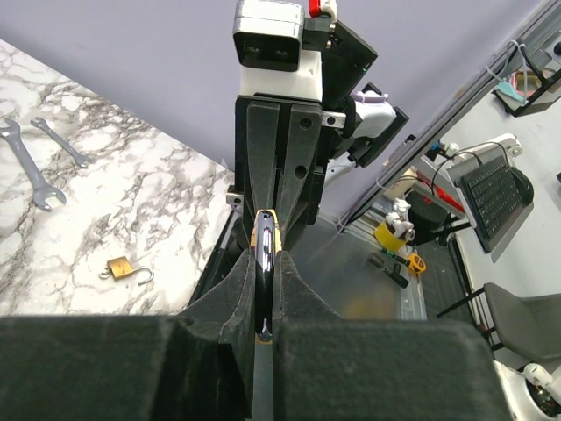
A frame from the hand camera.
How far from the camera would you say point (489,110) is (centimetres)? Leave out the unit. 339.5
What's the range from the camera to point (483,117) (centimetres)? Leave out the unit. 343.2
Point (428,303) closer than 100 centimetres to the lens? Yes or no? No
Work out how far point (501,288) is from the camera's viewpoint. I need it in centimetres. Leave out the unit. 205.8
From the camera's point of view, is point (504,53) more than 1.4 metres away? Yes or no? No
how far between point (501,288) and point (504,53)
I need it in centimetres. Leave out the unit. 185.9
